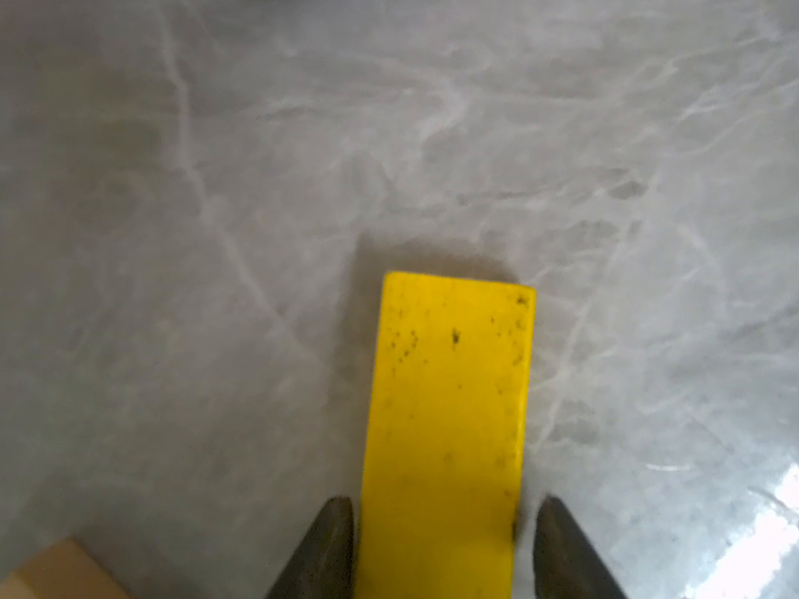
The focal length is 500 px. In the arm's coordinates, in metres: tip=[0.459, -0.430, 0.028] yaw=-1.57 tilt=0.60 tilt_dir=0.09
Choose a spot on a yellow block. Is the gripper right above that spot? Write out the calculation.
Yellow block: at (448, 426)
Spot straight below the gripper: (441, 529)
Error right in the image ≈ 0.001 m
Error up in the image ≈ 0.019 m
Image right, in the arm's axes = (cos(yaw), sin(yaw)) = (cos(-1.57), sin(-1.57)) = (0.001, -1.000)
Image up, in the arm's axes = (-sin(yaw), cos(yaw)) = (1.000, 0.001)
Move = error right * image right + error up * image up = 0.001 * (0.001, -1.000) + 0.019 * (1.000, 0.001) = (0.019, -0.001) m
New position = tip + move = (0.459, -0.430) + (0.019, -0.001) = (0.478, -0.431) m
Length of the move = sqrt(0.019^2 + (-0.001)^2) = 0.019 m
Lined up (within 0.02 m)? 0.019 < 0.02, so yes
